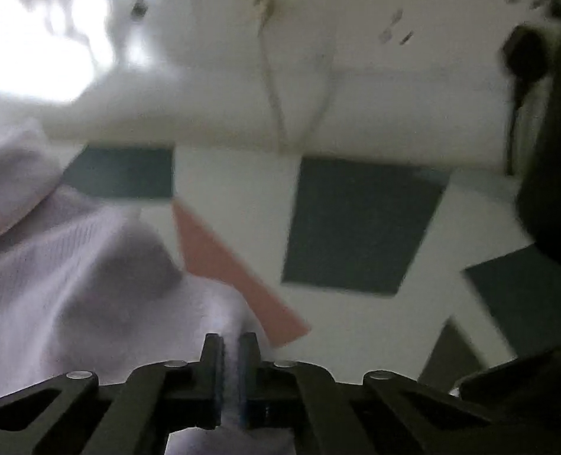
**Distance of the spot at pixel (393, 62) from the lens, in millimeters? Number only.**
272

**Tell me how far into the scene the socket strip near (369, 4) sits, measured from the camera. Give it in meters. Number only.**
0.250

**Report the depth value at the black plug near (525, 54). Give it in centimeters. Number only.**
23.9

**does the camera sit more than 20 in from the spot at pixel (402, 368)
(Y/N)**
N

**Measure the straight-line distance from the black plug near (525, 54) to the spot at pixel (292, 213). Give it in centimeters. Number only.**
18.4

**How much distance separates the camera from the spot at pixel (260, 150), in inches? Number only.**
12.2

